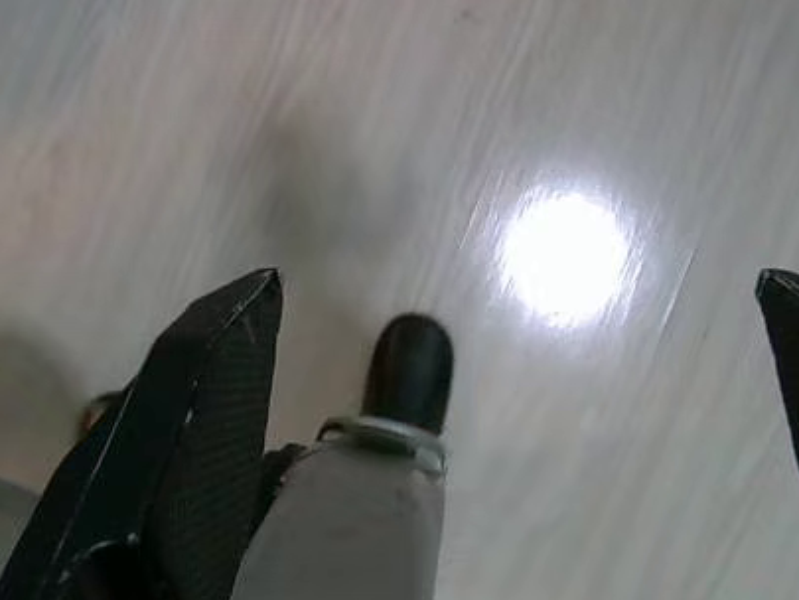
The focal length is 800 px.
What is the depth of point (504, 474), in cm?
65.1
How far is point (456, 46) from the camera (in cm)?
66.0
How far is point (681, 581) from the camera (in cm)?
64.6
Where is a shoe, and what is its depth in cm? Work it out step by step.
Pixel: (411, 364)
Opposite edges: (372, 363), (449, 378)
Apparent size = √((449 - 372)² + (378 - 363)²) = 78 px
True size ≈ 6.3 cm
Depth = focal length × true size / apparent size = 800 × 6.3 / 78 = 64.6 cm
